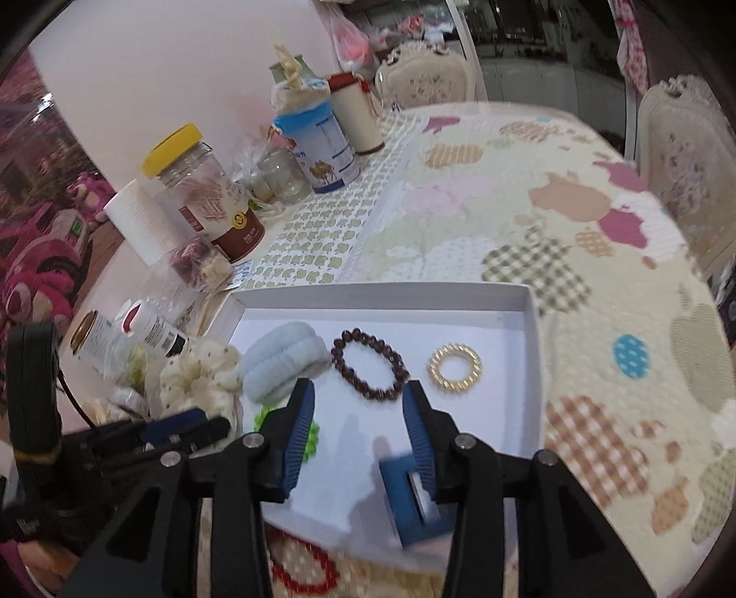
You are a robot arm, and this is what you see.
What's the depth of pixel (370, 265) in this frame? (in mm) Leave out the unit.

323

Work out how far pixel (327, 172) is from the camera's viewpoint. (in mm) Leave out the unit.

456

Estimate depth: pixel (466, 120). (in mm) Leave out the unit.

518

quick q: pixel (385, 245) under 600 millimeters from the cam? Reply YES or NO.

YES

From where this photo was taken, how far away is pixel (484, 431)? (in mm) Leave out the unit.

174

